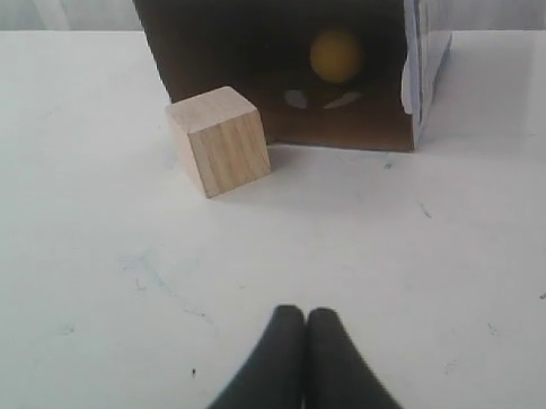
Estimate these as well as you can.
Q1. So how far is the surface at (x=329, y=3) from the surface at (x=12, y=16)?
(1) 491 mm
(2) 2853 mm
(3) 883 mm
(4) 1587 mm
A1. 3

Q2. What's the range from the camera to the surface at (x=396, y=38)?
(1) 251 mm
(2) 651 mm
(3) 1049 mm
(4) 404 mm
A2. 4

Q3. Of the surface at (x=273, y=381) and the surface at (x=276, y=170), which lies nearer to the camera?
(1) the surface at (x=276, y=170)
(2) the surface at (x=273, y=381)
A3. 2

